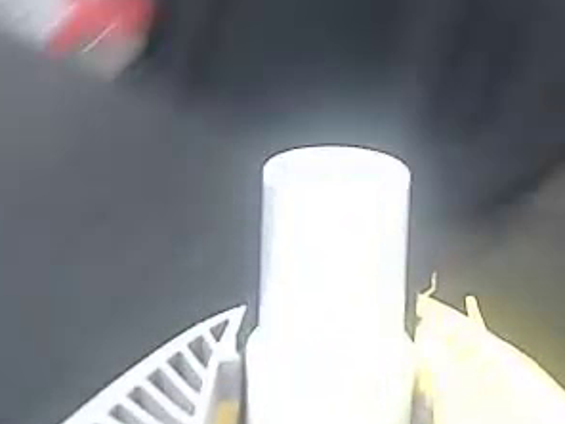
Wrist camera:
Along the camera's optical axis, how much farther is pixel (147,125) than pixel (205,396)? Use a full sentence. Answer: Pixel (147,125) is more remote from the camera than pixel (205,396) by 44.3 cm.
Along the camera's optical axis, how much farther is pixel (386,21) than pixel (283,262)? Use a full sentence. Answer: Pixel (386,21) is more remote from the camera than pixel (283,262) by 58.4 cm.
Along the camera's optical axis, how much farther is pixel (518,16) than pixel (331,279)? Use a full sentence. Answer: Pixel (518,16) is more remote from the camera than pixel (331,279) by 55.3 cm.
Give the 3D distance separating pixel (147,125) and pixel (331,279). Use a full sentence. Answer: The straight-line distance between pixel (147,125) and pixel (331,279) is 45.0 cm.
